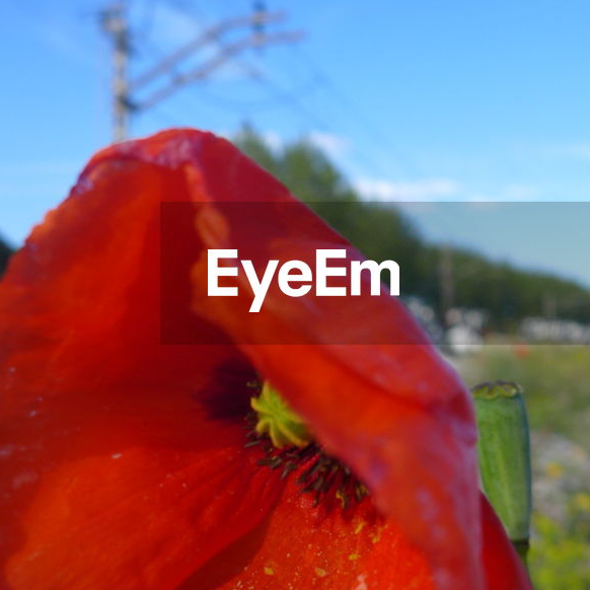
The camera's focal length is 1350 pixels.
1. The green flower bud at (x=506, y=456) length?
About 18 millimetres
